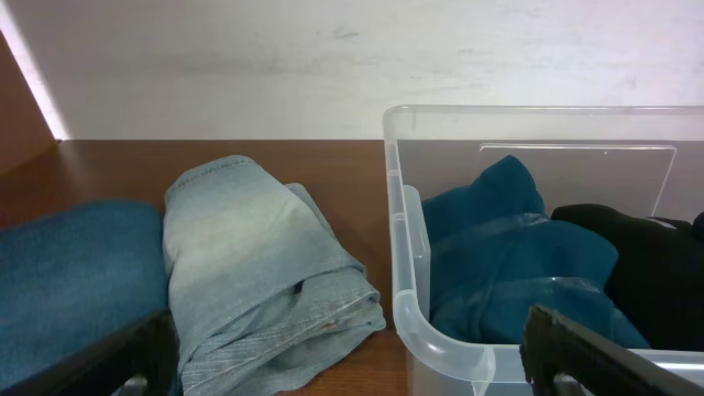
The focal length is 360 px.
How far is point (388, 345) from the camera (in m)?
0.281
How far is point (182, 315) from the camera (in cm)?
25.2
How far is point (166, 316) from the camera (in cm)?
9.2
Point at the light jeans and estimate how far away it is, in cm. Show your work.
Pixel: (275, 297)
Opposite edges: (169, 286), (356, 260)
Size in the image = sqrt((356 - 169)^2 + (286 - 260)^2) = 189 px
Physical size ≈ 14.9 cm
Depth = focal length * physical size / size in the image = 360 * 14.9 / 189 = 28.4 cm
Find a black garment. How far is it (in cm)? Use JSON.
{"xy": [656, 279], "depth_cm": 23.8}
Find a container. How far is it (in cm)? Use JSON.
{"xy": [614, 157], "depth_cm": 35.6}
